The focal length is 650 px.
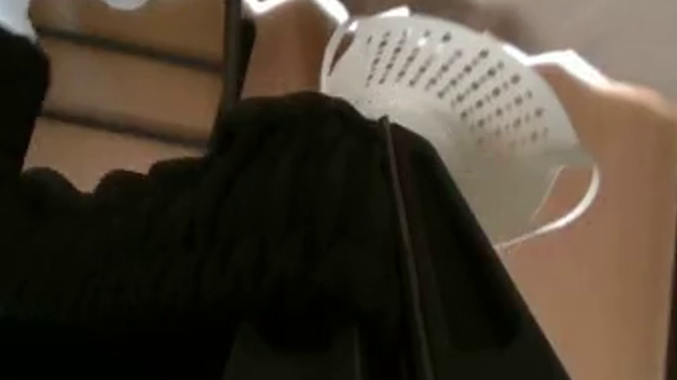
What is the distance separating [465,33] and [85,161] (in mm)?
740

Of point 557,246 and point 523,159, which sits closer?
point 523,159

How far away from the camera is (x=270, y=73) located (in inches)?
53.50

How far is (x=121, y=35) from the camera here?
1.300 m

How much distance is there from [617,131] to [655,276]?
33.2 centimetres

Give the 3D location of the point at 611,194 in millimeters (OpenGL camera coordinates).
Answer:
(608, -9, -1483)

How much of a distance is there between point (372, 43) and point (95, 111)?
1.830 feet

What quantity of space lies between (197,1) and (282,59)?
0.702 ft

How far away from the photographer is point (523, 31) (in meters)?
1.331

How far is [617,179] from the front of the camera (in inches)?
58.81

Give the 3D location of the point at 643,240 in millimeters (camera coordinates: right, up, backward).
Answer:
(676, -111, -1479)

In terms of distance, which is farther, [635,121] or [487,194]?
[635,121]

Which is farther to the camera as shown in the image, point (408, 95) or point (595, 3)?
point (408, 95)

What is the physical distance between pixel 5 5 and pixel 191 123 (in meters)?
0.480

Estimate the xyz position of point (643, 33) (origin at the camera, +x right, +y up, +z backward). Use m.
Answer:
(0.576, 0.296, -1.250)

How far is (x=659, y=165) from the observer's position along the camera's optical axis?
1.527 m

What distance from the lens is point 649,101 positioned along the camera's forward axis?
154.1cm

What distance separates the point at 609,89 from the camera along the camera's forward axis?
1.534 meters

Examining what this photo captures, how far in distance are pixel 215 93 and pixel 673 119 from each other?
3.484 feet

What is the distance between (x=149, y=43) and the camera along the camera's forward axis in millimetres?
1312

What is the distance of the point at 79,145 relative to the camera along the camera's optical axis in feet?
4.073
